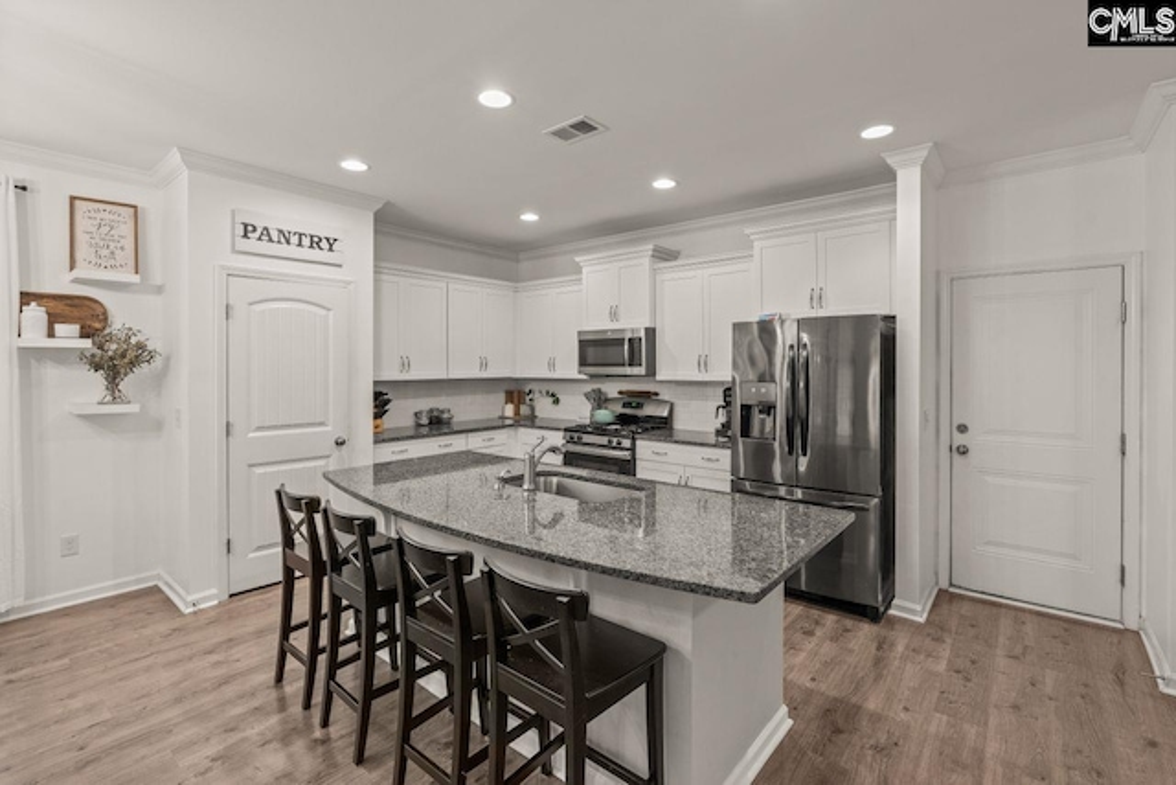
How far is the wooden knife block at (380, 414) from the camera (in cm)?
475.8
